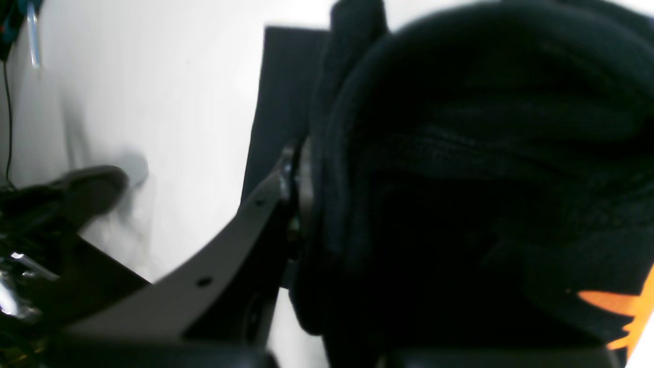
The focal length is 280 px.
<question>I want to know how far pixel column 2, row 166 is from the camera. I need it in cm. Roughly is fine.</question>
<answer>roughly 42 cm</answer>
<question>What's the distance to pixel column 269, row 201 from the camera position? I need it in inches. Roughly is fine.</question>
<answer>roughly 3 in</answer>
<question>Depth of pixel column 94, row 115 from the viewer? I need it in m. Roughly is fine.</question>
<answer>roughly 0.30 m</answer>
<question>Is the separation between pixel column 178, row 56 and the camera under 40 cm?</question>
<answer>yes</answer>
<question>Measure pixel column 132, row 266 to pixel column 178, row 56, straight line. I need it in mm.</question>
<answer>roughly 225 mm</answer>
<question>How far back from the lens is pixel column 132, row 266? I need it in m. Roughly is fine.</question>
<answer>roughly 0.30 m</answer>
